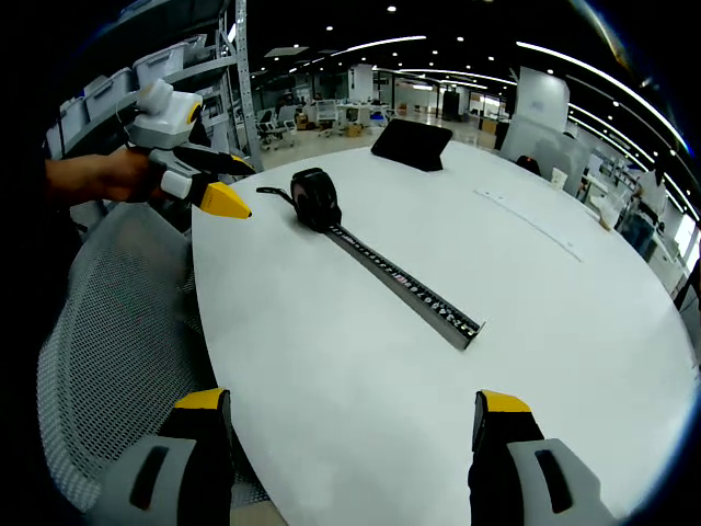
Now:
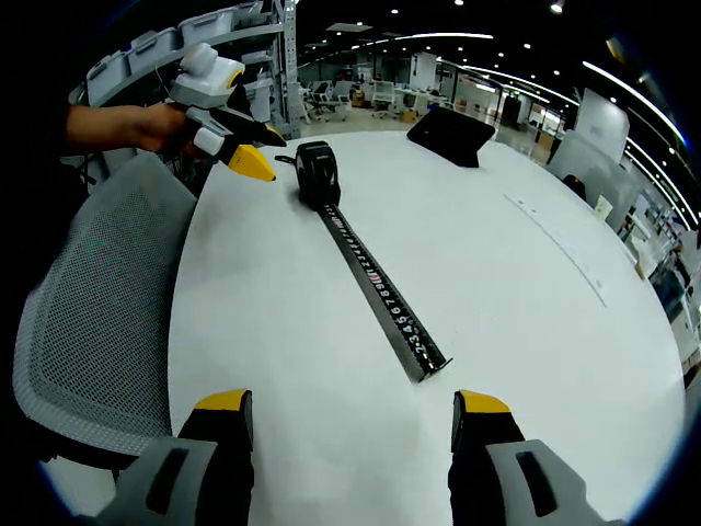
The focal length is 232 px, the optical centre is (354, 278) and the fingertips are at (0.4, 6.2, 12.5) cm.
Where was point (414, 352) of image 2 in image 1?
[455, 327]
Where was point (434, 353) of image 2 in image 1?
[469, 323]
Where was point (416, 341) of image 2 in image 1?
[452, 318]
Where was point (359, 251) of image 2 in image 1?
[378, 260]
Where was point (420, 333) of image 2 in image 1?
[452, 312]
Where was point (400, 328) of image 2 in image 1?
[437, 312]
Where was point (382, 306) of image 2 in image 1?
[416, 299]
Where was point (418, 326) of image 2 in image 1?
[450, 307]
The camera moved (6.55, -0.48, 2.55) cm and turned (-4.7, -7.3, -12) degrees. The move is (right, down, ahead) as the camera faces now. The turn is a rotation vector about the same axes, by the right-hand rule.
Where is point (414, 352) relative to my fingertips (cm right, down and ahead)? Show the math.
Same point in image 1: (455, 327)
Lens distortion: too large to triangulate
Depth by eye ≈ 17.0 cm
Right of the camera ≈ 4.7 cm
Down from the camera ≈ 5.8 cm
From the fingertips = (right, down, depth) - fingertips = (4.7, 5.8, 17.0) - (0.4, 6.2, 12.5) = (4.3, -0.4, 4.5) cm
Between the fingers? no
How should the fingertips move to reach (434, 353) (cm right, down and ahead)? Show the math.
Same point in image 1: (469, 323)
Lens distortion: too large to triangulate
Depth by eye ≈ 16.8 cm
Right of the camera ≈ 6.3 cm
Down from the camera ≈ 6.0 cm
From the fingertips = (right, down, depth) - fingertips = (6.3, 6.0, 16.8) - (0.4, 6.2, 12.5) = (5.9, -0.2, 4.3) cm
Between the fingers? no
